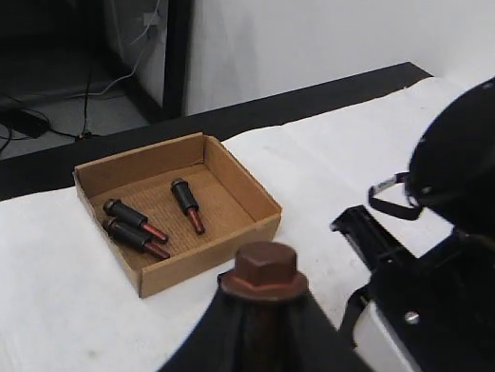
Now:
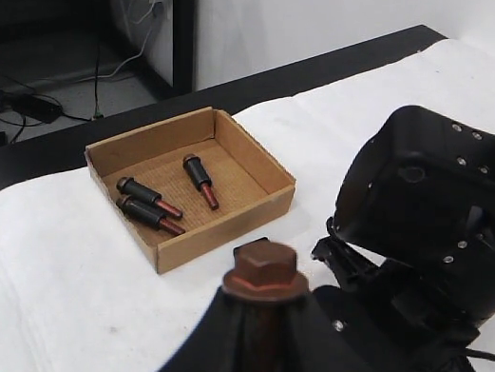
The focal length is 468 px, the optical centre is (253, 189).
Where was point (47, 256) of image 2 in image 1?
[28, 276]
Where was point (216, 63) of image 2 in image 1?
[207, 88]
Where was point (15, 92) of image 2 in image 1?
[3, 105]
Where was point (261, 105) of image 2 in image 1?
[250, 132]
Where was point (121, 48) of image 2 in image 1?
[113, 67]
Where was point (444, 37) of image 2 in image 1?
[429, 75]
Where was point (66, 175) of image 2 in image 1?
[52, 194]
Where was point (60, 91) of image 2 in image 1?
[49, 107]
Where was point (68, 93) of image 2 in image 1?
[57, 109]
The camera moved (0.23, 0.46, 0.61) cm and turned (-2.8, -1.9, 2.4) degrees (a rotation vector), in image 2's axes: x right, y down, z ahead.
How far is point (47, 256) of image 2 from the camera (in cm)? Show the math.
In image 1: (28, 276)
Lens distortion: small
Without the rotation = (28, 276) rotated by (2.8, 1.9, -2.4) degrees = (52, 260)
Shift in x = 52 - 47 = 5 px, too small to triangulate
Depth: about 41.9 cm
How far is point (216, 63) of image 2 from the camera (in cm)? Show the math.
In image 1: (207, 88)
Lens distortion: small
Without the rotation = (207, 88) rotated by (2.8, 1.9, -2.4) degrees = (217, 66)
Shift in y = 66 - 63 = 3 px, too small to triangulate
Depth: about 141.8 cm
